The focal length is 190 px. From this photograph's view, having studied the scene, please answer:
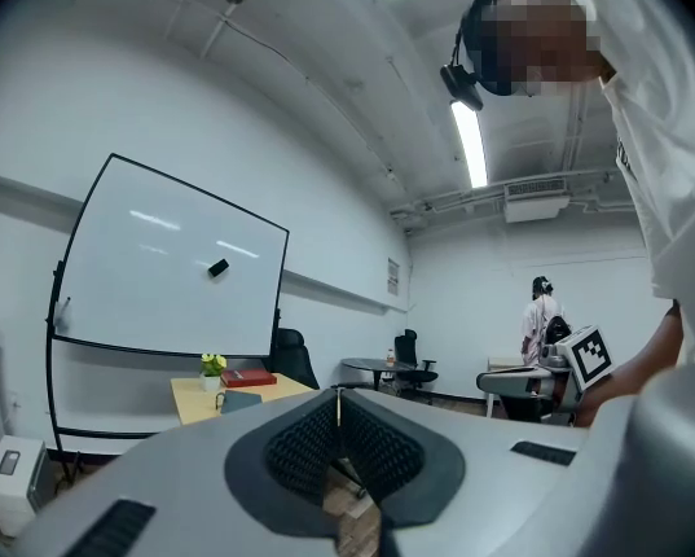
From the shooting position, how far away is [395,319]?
323.8 cm

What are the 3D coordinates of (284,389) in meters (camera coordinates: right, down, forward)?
(-0.305, 0.532, 0.832)

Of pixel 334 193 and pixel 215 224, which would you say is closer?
pixel 215 224

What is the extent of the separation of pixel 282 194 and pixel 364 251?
126.1cm

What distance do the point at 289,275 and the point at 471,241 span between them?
3.140 m

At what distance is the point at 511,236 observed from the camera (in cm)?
272.1

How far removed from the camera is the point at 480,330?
270.8 centimetres

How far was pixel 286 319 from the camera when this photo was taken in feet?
5.435

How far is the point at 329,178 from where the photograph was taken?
2.131 meters

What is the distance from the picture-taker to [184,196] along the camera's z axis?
0.840 m

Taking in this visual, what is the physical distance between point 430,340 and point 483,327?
90.8cm

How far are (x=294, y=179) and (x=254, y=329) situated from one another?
138.8 cm

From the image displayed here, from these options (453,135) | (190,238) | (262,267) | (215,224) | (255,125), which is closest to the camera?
(190,238)

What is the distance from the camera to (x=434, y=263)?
347.9 cm

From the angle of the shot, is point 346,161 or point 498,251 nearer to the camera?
point 346,161

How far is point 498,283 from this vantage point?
2.715m

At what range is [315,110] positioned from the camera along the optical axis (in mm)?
1720

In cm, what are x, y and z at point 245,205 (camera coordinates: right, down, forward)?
(-74.6, -54.7, 130.4)

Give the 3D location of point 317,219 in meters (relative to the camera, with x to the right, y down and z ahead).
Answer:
(-0.294, -0.590, 1.905)

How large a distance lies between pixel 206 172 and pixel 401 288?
3.116 meters

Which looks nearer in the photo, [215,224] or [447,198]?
[215,224]

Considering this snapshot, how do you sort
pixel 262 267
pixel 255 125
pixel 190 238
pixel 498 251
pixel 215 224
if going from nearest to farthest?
pixel 190 238, pixel 215 224, pixel 262 267, pixel 255 125, pixel 498 251

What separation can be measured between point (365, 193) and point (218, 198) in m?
2.156
